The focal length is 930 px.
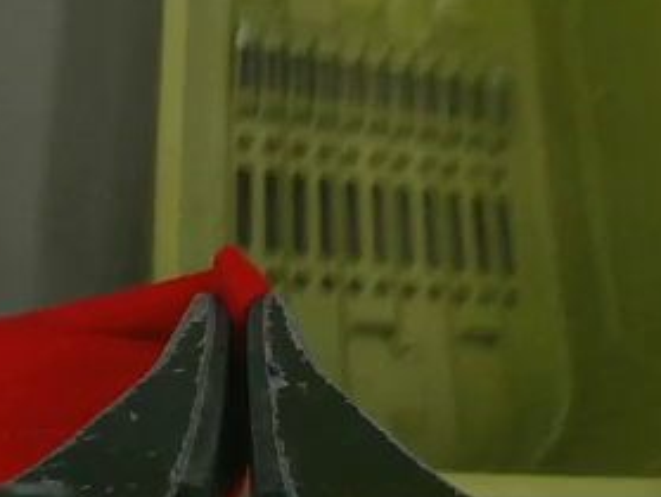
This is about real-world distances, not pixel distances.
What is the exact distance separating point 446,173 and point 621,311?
0.126 m

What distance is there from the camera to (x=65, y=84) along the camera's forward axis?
1.662 feet

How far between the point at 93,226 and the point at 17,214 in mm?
40

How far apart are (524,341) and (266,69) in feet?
0.703

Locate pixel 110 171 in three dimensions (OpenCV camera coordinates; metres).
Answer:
(-0.121, -0.042, 0.501)

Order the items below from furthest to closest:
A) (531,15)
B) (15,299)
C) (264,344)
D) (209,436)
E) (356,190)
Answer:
(531,15) > (356,190) > (15,299) > (264,344) > (209,436)

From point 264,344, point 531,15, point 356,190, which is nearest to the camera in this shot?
point 264,344

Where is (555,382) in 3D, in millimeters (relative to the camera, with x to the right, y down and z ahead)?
(126, 75, 537)

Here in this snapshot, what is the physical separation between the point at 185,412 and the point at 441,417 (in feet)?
1.386

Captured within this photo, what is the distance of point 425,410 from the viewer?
1.647 feet

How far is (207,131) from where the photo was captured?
0.507 metres

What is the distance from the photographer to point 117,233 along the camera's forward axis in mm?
492

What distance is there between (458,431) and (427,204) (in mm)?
130

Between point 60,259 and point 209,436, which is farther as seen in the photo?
point 60,259

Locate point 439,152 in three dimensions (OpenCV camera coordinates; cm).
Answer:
(6.4, -5.8, 55.9)

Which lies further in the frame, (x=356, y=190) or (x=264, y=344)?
(x=356, y=190)

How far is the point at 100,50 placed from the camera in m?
0.522

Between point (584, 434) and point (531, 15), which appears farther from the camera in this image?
point (531, 15)

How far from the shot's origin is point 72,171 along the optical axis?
0.493m

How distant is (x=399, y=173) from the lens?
0.545 meters

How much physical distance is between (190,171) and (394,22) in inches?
6.79

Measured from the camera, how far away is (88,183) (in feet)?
1.622

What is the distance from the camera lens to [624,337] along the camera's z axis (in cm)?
50.6
